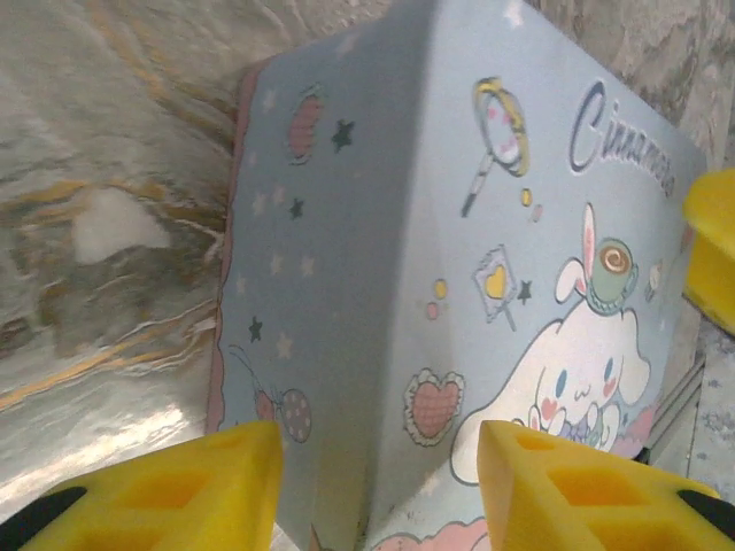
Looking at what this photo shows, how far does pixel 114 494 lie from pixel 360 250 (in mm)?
53

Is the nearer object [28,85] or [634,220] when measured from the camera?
[28,85]

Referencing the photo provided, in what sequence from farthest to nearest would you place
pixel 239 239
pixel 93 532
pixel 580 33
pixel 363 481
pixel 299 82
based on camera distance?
pixel 580 33, pixel 239 239, pixel 299 82, pixel 363 481, pixel 93 532

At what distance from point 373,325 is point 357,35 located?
0.055 m

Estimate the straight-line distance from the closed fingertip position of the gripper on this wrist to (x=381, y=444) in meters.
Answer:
0.015

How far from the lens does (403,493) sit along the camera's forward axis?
0.278 ft

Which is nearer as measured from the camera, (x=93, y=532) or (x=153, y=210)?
(x=93, y=532)

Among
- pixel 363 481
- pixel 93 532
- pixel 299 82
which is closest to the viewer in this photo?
pixel 93 532

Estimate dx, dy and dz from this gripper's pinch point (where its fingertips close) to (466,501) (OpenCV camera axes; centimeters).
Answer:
(2.1, 1.6, 0.7)

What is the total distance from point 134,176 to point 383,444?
0.089 m

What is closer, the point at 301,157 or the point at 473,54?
the point at 473,54

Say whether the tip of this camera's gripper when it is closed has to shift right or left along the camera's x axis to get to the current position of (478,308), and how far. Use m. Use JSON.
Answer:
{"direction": "right", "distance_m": 0.021}

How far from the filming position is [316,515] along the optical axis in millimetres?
90

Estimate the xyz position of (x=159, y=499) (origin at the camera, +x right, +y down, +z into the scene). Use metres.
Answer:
(-0.032, 0.035, 0.070)

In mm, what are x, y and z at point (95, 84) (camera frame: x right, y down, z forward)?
(-63, -44, 104)

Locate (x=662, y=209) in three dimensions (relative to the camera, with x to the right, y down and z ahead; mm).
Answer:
(99, -22, 149)

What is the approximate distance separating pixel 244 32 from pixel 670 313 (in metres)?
0.178

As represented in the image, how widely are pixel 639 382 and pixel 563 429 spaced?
56 mm

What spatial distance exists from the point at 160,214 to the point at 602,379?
138 mm

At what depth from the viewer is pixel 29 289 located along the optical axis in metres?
0.102

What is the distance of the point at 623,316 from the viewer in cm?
14.2

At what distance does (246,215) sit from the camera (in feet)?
0.387

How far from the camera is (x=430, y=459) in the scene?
3.47 inches

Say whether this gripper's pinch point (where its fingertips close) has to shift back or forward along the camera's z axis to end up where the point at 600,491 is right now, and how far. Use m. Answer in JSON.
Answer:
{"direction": "back", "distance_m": 0.023}

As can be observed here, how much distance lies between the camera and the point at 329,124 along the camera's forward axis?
90 mm

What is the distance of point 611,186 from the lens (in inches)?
4.76

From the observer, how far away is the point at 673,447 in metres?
0.559
